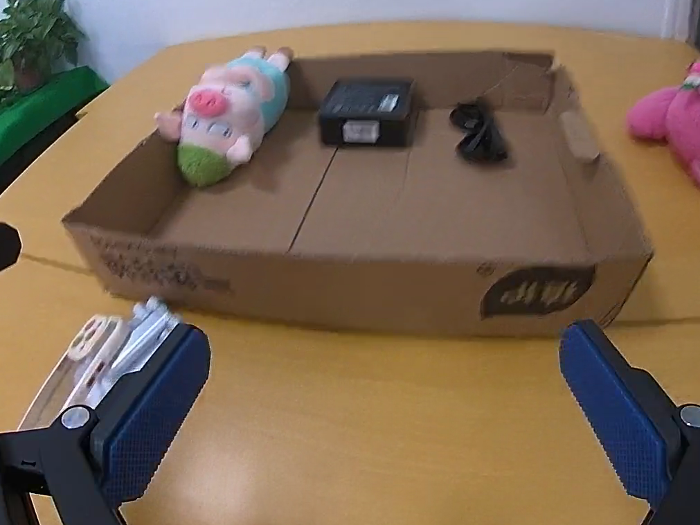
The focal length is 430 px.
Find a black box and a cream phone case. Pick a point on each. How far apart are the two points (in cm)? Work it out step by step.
Black box: at (369, 111), depth ≈ 45.8 cm
Cream phone case: at (95, 336), depth ≈ 27.1 cm
Gap across the image ≈ 29.6 cm
Depth gap = 45.8 - 27.1 = 18.7 cm
Distance = √(gap across the image² + depth gap²) = √(29.6² + 18.7²) = 35.0 cm
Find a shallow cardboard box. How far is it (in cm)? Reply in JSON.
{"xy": [313, 281], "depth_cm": 26.0}
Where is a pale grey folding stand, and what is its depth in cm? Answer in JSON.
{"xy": [144, 333], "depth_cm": 27.9}
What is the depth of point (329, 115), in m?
0.461
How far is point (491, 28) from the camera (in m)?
0.843
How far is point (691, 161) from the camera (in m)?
0.383
